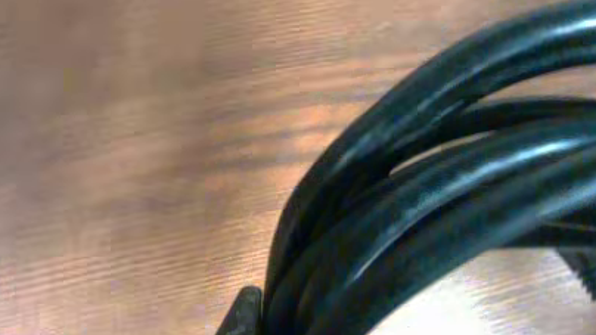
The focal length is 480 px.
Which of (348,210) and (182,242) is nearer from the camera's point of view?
(348,210)

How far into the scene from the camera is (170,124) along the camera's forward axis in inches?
7.23

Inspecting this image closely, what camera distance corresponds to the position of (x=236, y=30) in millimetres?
190

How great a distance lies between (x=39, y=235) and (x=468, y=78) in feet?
0.524

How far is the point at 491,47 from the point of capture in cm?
7.5

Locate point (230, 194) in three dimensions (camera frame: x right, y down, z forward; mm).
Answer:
(-26, 10, 186)

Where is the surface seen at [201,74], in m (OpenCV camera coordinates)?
(-0.038, -0.037, 0.187)

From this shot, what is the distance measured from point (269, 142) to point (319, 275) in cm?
11.7

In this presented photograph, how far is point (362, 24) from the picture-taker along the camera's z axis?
0.653ft

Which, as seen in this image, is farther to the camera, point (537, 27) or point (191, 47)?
point (191, 47)

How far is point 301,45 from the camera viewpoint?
194 mm

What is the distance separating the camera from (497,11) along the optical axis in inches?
8.28

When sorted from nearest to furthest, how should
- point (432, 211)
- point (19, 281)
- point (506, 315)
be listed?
1. point (432, 211)
2. point (19, 281)
3. point (506, 315)

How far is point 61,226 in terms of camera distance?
6.89 inches

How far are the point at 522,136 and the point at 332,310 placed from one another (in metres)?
0.038

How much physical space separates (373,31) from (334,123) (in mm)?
43

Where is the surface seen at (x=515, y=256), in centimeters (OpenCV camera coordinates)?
(9.3, 3.8, 20.4)

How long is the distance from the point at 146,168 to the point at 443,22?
138mm

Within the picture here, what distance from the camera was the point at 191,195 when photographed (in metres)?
0.183

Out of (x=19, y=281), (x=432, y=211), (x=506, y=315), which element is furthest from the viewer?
(x=506, y=315)

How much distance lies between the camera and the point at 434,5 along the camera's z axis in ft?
0.673
